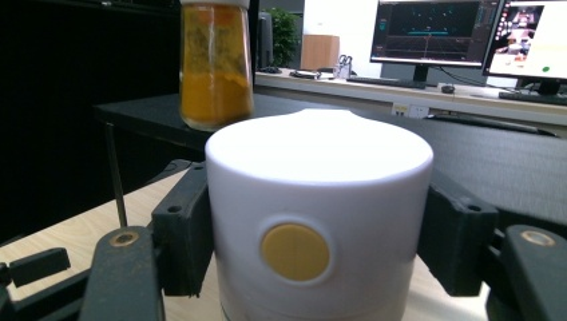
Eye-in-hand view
which way does the orange jar need to move to get to the lid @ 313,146? left or right? Right.
To place the lid at the orange jar, would a person move it down or up in the picture? Up.
i need to know: does the lid go farther from the camera or closer to the camera when it's moved to the orange jar? Farther.
How do I get the lid @ 313,146 to the location of the plain yellow disc @ 296,254? Answer in camera directions: left/right, up/down, forward/back. I need it in cm. Left: 0.5 cm, then down: 2.3 cm, then back: 1.0 cm.
Is the plain yellow disc narrow enough to fit in a gripper that opens to 3 cm? Reply YES or NO. YES.
